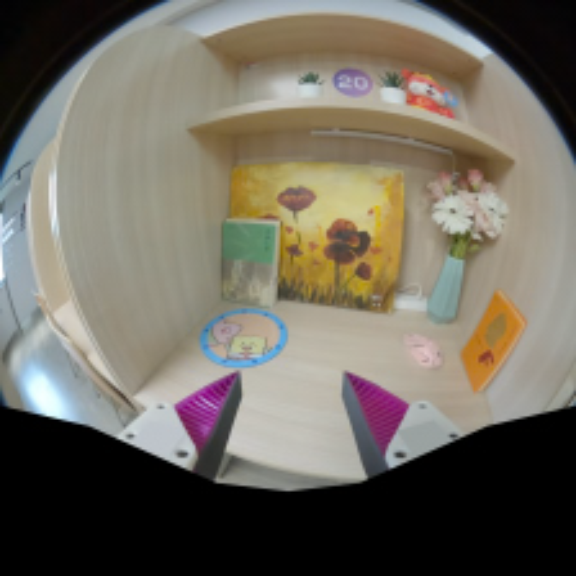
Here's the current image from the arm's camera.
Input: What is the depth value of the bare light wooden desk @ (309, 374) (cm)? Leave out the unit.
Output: 42.8
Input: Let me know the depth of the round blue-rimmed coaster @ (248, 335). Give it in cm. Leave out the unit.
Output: 53.6
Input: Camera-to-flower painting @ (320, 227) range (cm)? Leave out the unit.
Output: 58.2
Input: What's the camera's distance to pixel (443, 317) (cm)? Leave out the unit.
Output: 50.3
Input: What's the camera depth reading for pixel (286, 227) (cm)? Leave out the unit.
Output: 61.1
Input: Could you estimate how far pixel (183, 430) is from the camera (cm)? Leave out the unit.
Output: 7.4
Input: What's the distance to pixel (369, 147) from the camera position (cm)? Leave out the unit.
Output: 50.6
